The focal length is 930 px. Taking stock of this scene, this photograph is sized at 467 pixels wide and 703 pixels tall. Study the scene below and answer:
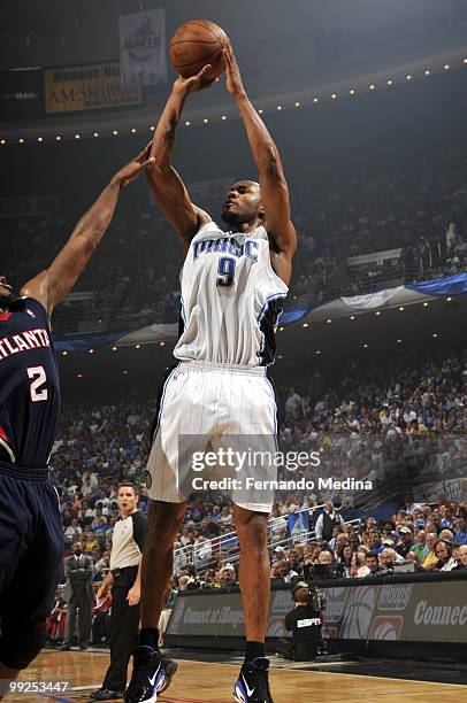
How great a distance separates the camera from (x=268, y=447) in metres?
4.20

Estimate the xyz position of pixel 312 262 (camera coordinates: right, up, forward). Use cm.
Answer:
(206, 234, 2448)

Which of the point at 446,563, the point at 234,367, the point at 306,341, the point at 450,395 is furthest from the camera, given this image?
the point at 306,341

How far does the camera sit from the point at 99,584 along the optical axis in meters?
15.6

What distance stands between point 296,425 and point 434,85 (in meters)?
10.9

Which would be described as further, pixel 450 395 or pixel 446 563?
pixel 450 395

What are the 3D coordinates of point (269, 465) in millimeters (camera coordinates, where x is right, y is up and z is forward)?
(161, -507, 4141)

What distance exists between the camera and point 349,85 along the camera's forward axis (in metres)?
26.0

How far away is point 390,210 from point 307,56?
633 centimetres

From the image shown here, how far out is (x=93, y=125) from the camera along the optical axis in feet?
95.0

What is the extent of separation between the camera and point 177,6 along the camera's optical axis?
28938 millimetres

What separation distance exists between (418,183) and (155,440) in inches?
864

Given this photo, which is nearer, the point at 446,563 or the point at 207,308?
the point at 207,308

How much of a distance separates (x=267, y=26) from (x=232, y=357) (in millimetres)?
26253

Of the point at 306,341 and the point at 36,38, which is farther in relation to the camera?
the point at 36,38

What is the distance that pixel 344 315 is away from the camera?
74.1 ft

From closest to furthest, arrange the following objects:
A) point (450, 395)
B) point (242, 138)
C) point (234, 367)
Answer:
point (234, 367)
point (450, 395)
point (242, 138)

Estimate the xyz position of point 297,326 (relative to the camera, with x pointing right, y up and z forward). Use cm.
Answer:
(164, 64, 2402)

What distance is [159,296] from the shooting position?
1029 inches

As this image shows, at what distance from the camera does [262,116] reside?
27.5 metres

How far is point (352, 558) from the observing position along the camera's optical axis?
11023 mm

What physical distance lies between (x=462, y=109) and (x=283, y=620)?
1886 centimetres

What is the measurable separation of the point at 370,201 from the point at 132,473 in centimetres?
979
